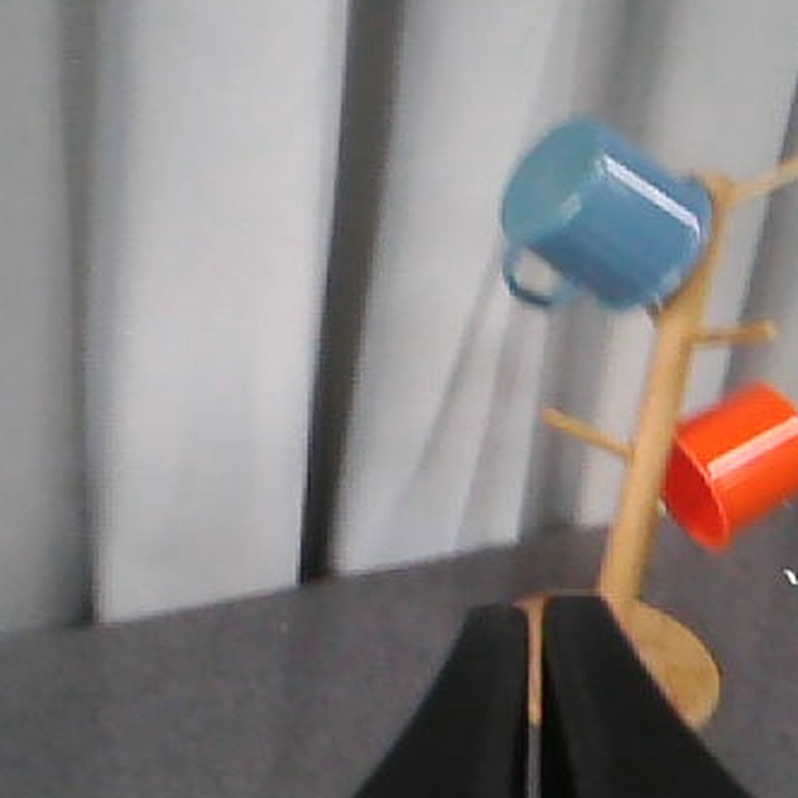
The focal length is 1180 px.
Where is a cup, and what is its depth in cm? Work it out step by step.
Position in the image: (592, 207)
Opposite edges: (503, 210), (709, 217)
Size in pixels = √((709 - 503)² + (217 - 210)²) = 206 px
Physical size ≈ 9.1 cm
Distance from the camera = focal length · physical size / size in pixels = 1180 · 9.1 / 206 = 52.1 cm
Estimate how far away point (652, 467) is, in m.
0.598
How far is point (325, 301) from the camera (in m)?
0.634
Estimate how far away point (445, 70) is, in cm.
59.6
